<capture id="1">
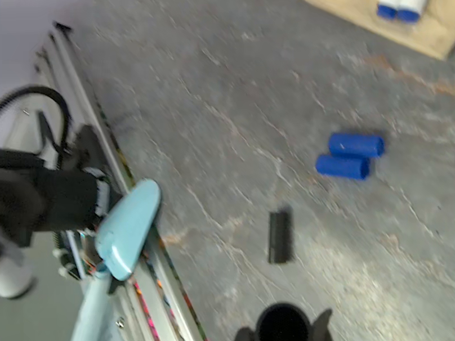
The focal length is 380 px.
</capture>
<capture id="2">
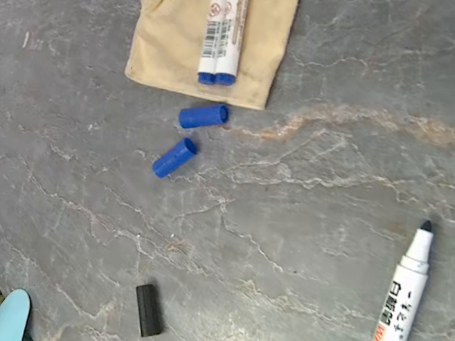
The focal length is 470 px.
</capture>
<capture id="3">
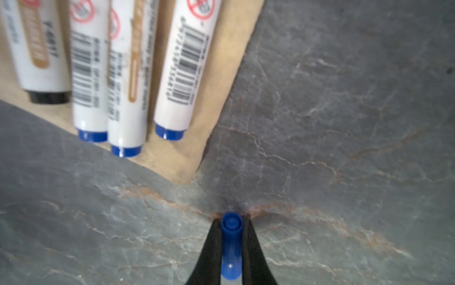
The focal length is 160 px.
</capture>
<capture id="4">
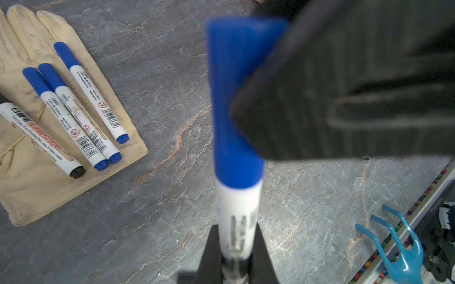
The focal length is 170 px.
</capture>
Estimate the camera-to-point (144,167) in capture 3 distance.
Around 9.0 centimetres
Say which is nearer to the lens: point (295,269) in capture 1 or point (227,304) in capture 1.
Point (295,269) in capture 1
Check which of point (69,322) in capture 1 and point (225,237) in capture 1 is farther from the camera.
Point (69,322) in capture 1
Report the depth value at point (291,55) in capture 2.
Around 31.0 centimetres
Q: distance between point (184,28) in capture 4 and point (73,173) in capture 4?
Around 24.4 centimetres
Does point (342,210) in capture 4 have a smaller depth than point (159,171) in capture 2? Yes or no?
Yes
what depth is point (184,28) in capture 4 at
Around 28.3 centimetres
